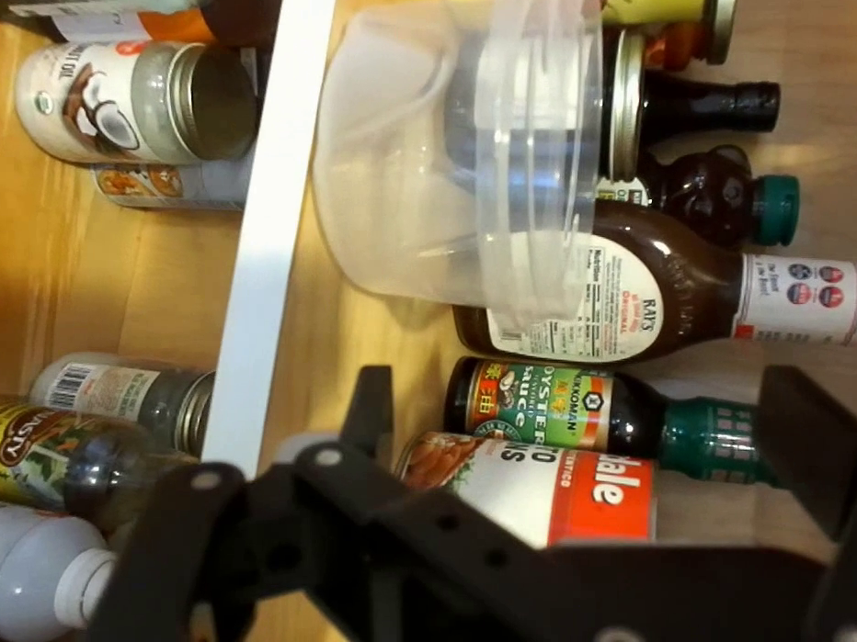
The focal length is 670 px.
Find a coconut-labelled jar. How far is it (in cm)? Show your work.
Position in the image: (143, 101)
Opposite edges: (135, 41), (135, 162)
Apparent size = 162 - 41 = 121 px
Actual size ≈ 7.2 cm
Depth = focal length · actual size / apparent size = 670 · 7.2 / 121 = 39.9 cm
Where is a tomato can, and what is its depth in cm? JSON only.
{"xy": [565, 496], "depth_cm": 28.4}
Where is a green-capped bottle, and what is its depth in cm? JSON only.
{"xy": [544, 404], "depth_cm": 35.1}
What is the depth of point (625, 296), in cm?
32.3
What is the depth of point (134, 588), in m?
0.084
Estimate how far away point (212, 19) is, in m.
0.404
